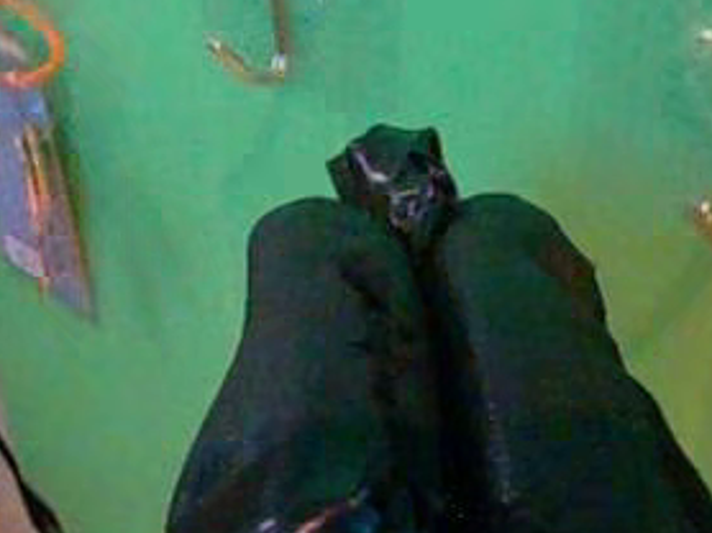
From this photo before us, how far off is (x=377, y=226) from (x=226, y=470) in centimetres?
3.0

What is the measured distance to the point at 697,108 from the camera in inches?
5.38

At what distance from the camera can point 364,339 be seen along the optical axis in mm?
73

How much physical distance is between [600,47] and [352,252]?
0.247 ft

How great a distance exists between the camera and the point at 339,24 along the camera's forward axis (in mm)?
180

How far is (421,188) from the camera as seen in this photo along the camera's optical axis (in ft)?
0.337

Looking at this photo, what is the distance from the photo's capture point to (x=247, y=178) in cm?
22.3

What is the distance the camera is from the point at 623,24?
0.139 m

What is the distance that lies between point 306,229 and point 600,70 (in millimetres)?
74

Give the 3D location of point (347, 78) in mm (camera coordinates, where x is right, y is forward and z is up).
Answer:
(-2, 185, 34)

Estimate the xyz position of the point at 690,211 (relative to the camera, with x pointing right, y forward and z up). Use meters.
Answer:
(0.046, 0.145, 0.008)

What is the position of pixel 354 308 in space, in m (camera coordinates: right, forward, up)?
(0.000, 0.075, -0.003)

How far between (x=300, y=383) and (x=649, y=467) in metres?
0.023

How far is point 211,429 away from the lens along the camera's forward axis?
7.0cm

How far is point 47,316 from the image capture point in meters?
0.356

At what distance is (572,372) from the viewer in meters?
0.074

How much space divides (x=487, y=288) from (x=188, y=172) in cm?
16.8

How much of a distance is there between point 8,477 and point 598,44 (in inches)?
17.08
